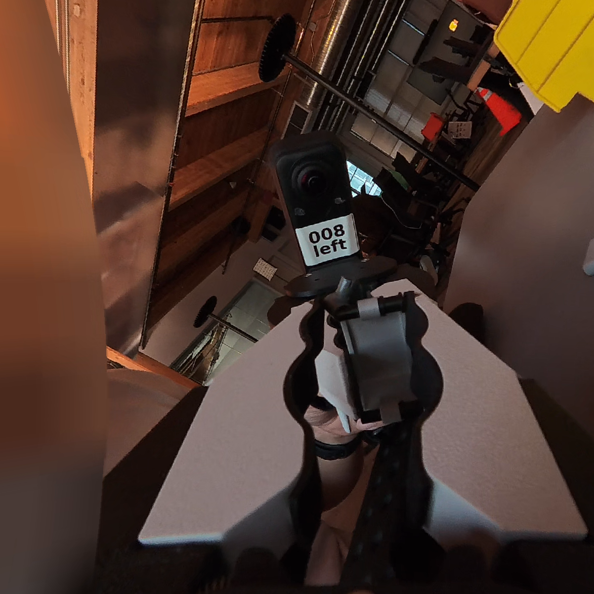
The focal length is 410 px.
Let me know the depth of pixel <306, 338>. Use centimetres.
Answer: The depth is 11.2 cm.
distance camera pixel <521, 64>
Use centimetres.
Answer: About 29.7 cm from the camera.
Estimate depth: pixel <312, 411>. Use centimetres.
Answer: The camera is 26.2 cm from pixel <312, 411>.
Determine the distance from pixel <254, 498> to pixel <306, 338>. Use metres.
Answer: I'd say 0.051 m.
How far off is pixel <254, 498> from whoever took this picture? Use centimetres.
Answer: Maybe 6.8 cm.
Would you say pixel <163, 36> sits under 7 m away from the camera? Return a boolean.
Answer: True
